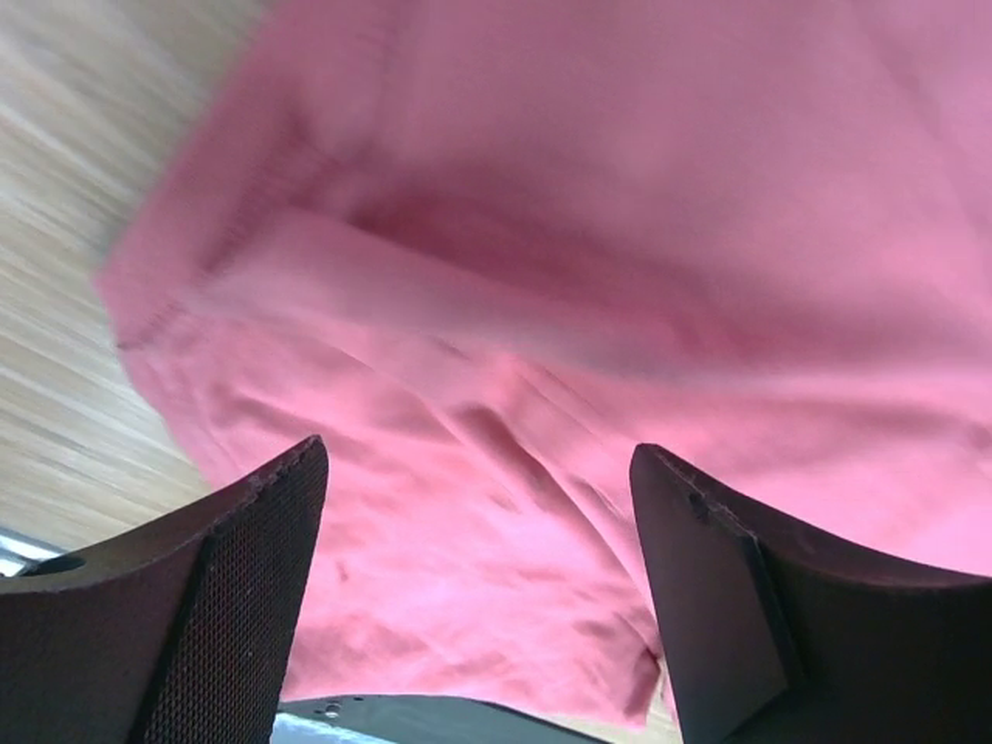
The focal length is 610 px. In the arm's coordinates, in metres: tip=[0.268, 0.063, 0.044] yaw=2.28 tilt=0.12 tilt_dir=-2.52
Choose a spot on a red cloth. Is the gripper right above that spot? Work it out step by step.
Red cloth: pixel (589, 309)
Going straight down, the gripper lands at: (483, 359)
Error right in the picture ≈ 0.028 m
Error up in the picture ≈ 0.020 m
Picture right, in the arm's axes = (cos(yaw), sin(yaw)) = (cos(2.28), sin(2.28)) = (-0.651, 0.759)
Picture up, in the arm's axes = (-sin(yaw), cos(yaw)) = (-0.759, -0.651)
Move = error right · picture right + error up · picture up = 0.028 · (-0.651, 0.759) + 0.020 · (-0.759, -0.651) = (-0.033, 0.008) m
Target = tip + move = (0.268, 0.063) + (-0.033, 0.008) = (0.235, 0.071) m
Distance to move = √((-0.033)² + 0.008²) = 0.034 m
Lined up (within 0.02 m)? 0.034 ≥ 0.02, so no
